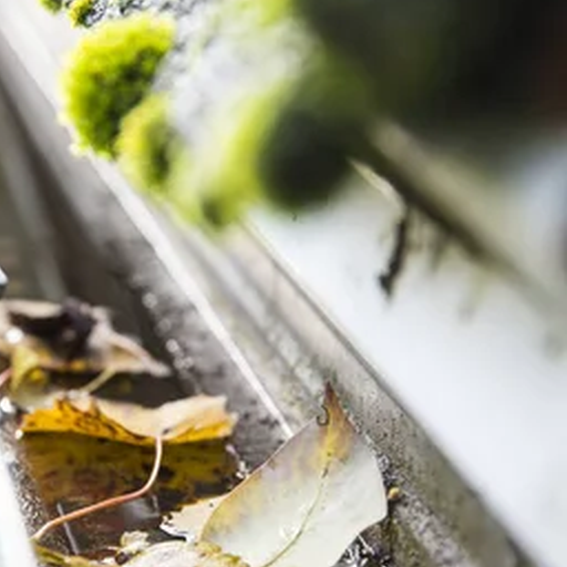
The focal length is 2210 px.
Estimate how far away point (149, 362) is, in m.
0.700
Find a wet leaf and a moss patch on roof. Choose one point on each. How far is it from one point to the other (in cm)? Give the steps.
Wet leaf: pixel (133, 419), depth ≈ 63.4 cm
Moss patch on roof: pixel (111, 76), depth ≈ 53.3 cm
Gap across the image ≈ 8.4 cm
Depth gap = 63.4 − 53.3 = 10.1 cm
Straight-line distance = √(gap across the image² + depth gap²) = √(8.4² + 10.1²) = 13.1 cm
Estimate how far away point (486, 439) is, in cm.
48.8
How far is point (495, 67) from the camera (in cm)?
42.6
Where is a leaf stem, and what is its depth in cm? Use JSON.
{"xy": [107, 501], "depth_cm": 59.1}
